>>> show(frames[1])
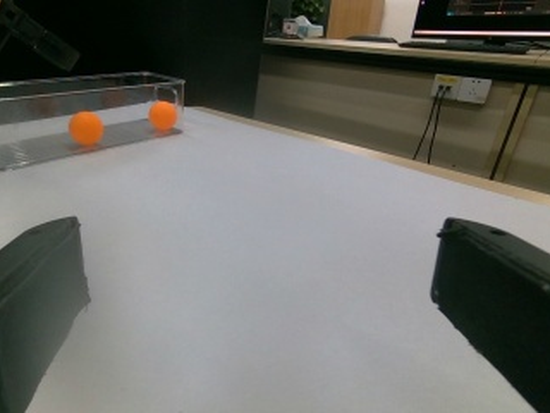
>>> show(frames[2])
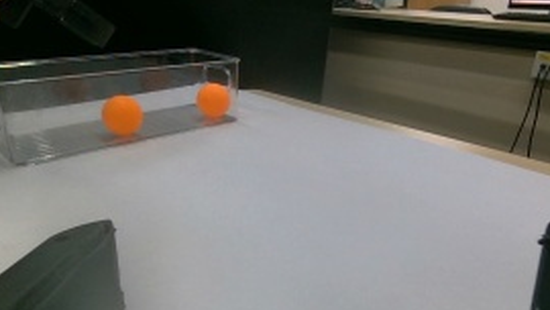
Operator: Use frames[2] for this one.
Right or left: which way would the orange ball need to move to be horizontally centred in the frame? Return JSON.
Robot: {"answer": "right"}
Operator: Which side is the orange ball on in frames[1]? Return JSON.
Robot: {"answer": "left"}
